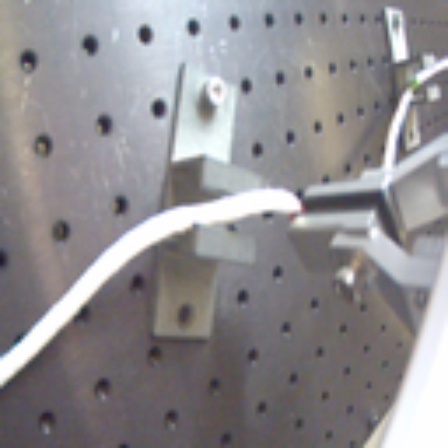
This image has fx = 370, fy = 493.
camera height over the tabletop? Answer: roughly 5.4 inches
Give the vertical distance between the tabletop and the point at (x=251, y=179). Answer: roughly 1.1 inches
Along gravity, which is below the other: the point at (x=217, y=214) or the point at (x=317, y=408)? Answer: the point at (x=317, y=408)
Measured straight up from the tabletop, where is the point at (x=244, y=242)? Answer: roughly 1.1 inches
